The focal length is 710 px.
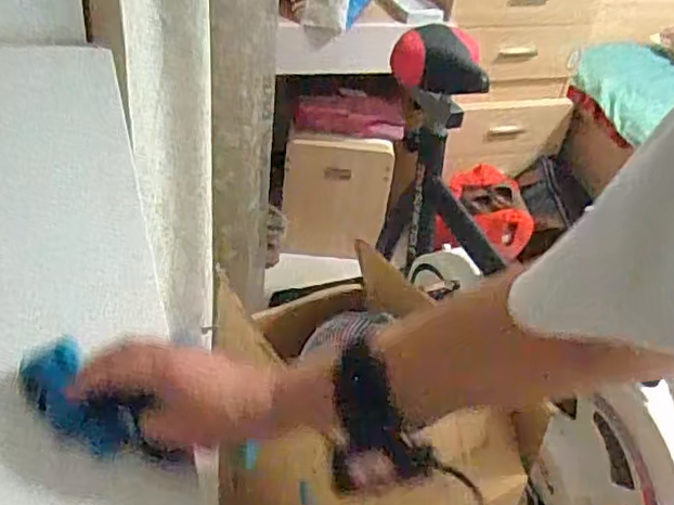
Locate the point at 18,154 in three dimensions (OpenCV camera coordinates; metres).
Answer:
(-0.520, -0.160, 1.157)

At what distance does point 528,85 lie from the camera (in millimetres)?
2188

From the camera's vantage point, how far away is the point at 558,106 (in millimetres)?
2241

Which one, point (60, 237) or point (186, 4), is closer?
point (186, 4)

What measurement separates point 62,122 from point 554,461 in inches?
38.60

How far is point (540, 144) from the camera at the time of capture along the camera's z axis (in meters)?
2.267

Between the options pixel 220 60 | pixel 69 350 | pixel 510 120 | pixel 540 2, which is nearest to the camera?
pixel 69 350

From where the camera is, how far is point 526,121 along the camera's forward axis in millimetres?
2242

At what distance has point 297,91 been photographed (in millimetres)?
1794

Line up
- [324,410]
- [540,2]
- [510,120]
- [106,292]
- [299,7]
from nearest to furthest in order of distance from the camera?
1. [324,410]
2. [106,292]
3. [299,7]
4. [540,2]
5. [510,120]

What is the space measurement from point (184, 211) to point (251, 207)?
0.718 ft

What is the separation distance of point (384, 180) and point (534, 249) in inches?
24.01

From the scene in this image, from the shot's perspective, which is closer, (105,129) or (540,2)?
(105,129)

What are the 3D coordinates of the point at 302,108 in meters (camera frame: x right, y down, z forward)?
(-0.088, -0.369, 1.817)

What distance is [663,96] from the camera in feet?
7.225

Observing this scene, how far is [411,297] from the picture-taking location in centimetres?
117.7

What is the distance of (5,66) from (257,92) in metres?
0.466

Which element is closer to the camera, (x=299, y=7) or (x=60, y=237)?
(x=60, y=237)

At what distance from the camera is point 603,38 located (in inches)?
89.03

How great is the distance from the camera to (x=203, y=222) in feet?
4.503

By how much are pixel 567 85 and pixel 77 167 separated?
5.205 feet

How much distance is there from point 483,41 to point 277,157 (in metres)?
0.687

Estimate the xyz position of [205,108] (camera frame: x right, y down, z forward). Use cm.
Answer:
(-23.2, -25.2, 124.3)
